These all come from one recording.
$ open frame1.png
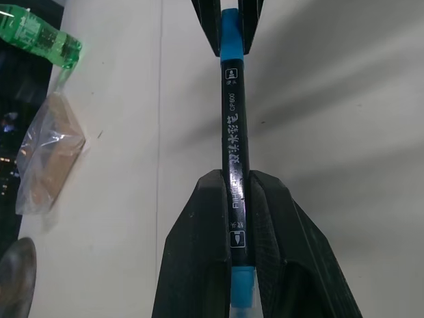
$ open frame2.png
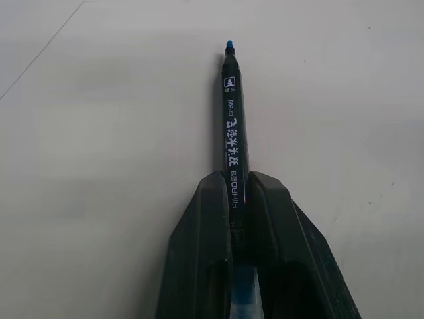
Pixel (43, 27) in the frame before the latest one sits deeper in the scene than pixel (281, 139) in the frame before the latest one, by 27.5 cm.
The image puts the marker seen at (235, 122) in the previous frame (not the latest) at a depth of 10.3 cm.
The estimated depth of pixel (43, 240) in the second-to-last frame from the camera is 38.4 cm.
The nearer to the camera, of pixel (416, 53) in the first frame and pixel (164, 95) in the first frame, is pixel (416, 53) in the first frame.
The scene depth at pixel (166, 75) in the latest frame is 12.0 cm.
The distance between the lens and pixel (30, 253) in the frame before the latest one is 38.9 cm.
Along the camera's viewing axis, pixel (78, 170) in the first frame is 35.8 cm out.
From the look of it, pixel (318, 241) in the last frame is 6.4 cm from the camera.
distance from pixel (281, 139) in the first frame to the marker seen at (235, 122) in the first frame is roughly 6.5 cm
